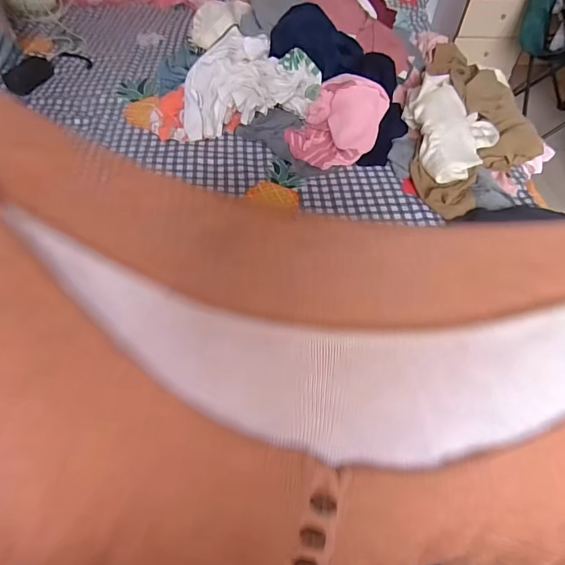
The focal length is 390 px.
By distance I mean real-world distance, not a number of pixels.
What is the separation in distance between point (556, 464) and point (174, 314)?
0.529ft

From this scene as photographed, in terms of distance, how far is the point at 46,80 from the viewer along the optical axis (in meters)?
1.080

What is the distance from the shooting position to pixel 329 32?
873mm

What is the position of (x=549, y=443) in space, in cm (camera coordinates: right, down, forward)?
(10.4, 6.3, 15.2)

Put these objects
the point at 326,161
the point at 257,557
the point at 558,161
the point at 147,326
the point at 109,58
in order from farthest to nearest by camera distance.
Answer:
the point at 558,161 → the point at 109,58 → the point at 326,161 → the point at 257,557 → the point at 147,326

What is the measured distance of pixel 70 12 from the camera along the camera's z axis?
1.371 m

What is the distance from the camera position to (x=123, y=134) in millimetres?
939

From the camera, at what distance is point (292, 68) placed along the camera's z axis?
867 mm

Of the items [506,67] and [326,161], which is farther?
[506,67]

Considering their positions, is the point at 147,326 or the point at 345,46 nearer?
the point at 147,326

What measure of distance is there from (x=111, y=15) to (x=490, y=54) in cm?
167.2

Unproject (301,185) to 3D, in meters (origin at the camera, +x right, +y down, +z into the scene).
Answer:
(0.042, -0.213, 0.850)

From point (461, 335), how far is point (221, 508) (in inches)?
4.93

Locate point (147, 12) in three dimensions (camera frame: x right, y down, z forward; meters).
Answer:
(-0.485, -0.967, 1.393)

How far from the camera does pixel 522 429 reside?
151 millimetres

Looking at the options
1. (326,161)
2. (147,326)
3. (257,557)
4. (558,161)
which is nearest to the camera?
(147,326)

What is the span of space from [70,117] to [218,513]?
1085 mm

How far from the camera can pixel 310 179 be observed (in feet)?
2.823

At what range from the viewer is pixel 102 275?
0.444 feet

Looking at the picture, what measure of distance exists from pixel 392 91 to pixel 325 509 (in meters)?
1.014

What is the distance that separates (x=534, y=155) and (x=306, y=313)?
1.005 m

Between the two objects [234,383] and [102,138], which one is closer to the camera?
[234,383]

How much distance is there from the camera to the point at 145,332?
141 mm
